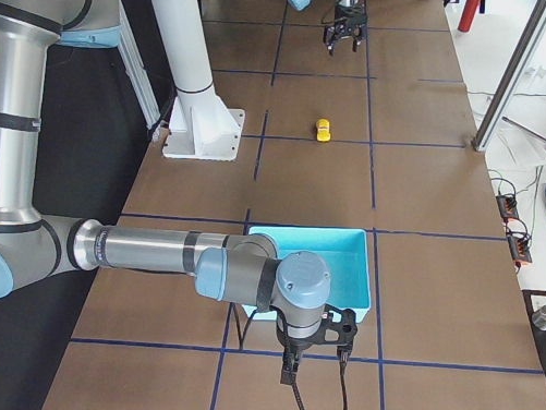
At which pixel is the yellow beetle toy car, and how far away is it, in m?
(323, 124), 1.475 m
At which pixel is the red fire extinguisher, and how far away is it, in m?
(465, 23), 2.086 m
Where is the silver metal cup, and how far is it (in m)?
(544, 317), 1.083 m
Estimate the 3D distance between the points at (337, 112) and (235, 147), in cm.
43.2
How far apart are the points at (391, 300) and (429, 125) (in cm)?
76.6
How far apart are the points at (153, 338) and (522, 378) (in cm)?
92.7
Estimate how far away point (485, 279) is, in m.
1.144
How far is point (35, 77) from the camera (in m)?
0.570
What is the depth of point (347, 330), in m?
0.670
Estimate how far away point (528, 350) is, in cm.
102.5
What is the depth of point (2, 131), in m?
0.561
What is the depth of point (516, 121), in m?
1.689
